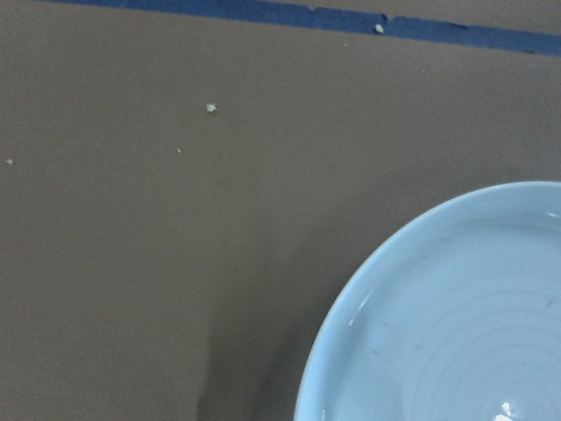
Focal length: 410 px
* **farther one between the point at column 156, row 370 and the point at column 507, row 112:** The point at column 507, row 112
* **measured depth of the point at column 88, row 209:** 0.151 m
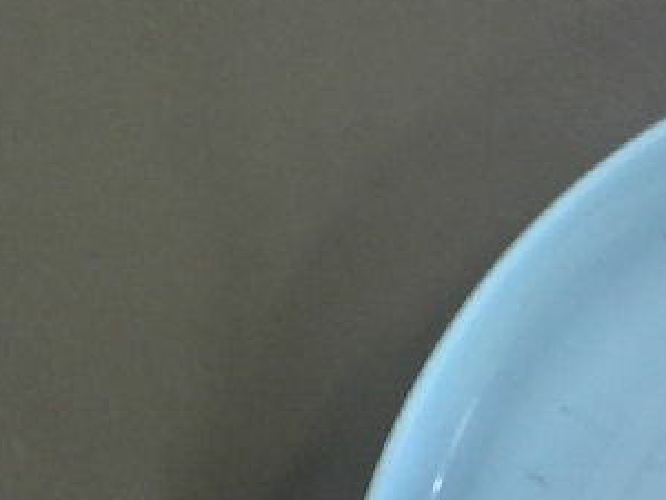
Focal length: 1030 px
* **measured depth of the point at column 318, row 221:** 0.157 m
